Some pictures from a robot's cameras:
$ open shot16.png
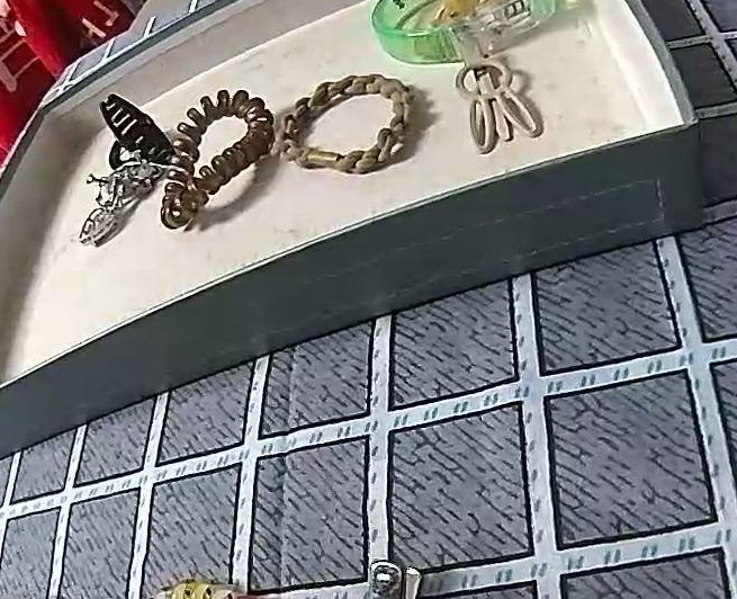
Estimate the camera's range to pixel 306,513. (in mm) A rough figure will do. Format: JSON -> {"answer_mm": 165}
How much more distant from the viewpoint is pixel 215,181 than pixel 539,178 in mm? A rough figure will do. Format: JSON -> {"answer_mm": 95}
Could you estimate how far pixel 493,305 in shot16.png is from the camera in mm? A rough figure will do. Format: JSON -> {"answer_mm": 179}
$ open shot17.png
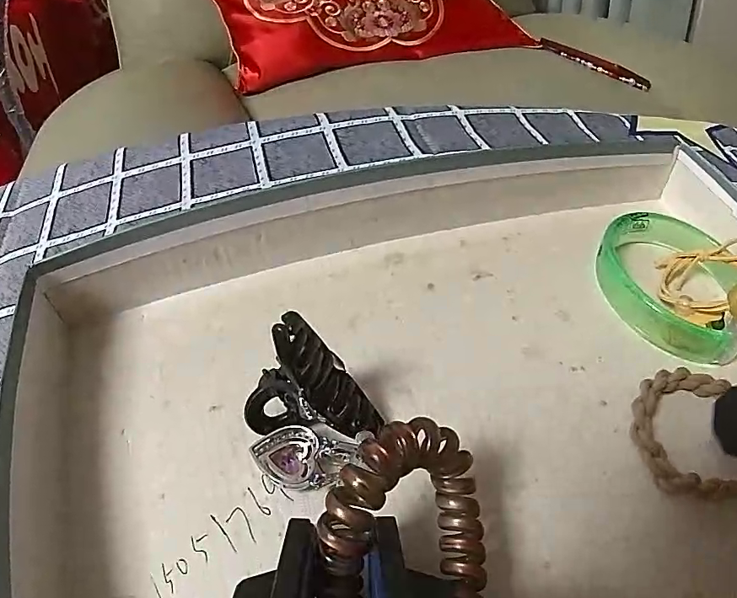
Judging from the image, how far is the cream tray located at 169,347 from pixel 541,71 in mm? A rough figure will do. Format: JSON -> {"answer_mm": 581}
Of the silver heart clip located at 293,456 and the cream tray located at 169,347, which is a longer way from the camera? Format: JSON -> {"answer": "cream tray"}
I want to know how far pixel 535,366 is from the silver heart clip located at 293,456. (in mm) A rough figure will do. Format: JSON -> {"answer_mm": 83}
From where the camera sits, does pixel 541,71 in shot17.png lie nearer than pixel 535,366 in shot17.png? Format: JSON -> {"answer": false}
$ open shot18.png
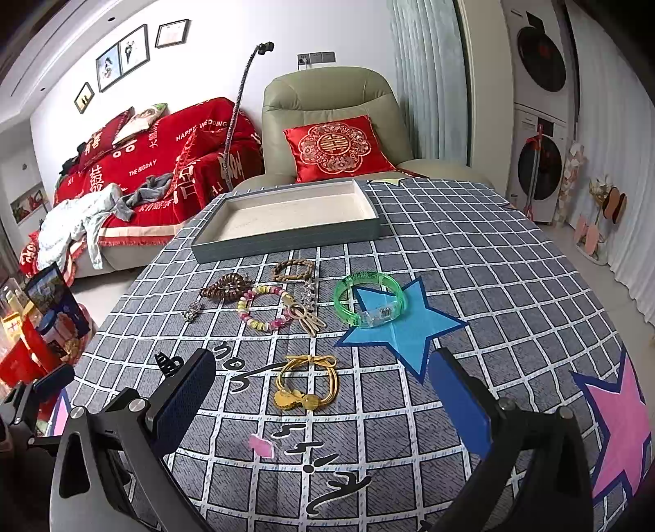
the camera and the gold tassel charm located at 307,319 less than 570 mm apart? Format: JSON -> {"answer": true}
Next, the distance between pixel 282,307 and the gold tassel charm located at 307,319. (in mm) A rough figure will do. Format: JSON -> {"answer_mm": 39}
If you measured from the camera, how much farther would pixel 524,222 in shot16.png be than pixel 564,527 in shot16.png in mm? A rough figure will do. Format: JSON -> {"answer_mm": 31}
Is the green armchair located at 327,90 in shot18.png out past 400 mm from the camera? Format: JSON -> {"answer": true}
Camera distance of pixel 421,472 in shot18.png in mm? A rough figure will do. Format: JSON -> {"answer_mm": 128}
